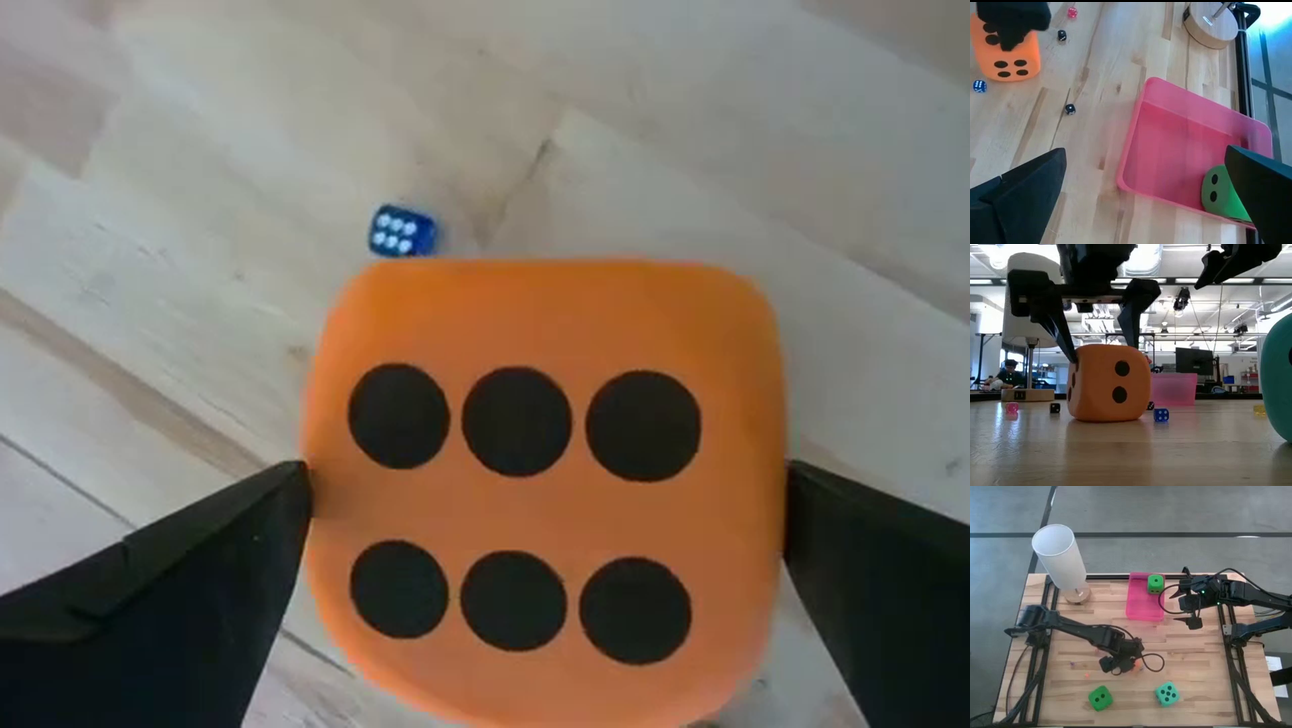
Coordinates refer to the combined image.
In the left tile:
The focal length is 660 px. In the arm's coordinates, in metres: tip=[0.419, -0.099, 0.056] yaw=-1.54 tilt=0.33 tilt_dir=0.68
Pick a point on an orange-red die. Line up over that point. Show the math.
Orange-red die: at (536, 333)
Spot straight below the gripper: (543, 484)
Gap right in the image ≈ 0.000 m
Gap up in the image ≈ 0.025 m
Image right, in the arm's axes = (cos(yaw), sin(yaw)) = (cos(-1.54), sin(-1.54)) = (0.031, -1.000)
Image up, in the arm's axes = (-sin(yaw), cos(yaw)) = (1.000, 0.031)
Move = gap right × image right + gap up × image up = 0.000 × (0.031, -1.000) + 0.025 × (1.000, 0.031) = (0.025, 0.001) m
Goal = tip + move = (0.419, -0.099) + (0.025, 0.001) = (0.444, -0.098) m
Distance to move = √(0.025² + 0.001²) = 0.025 m
Lined up before moving (within 0.02 m)? 0.025 ≥ 0.02, so no
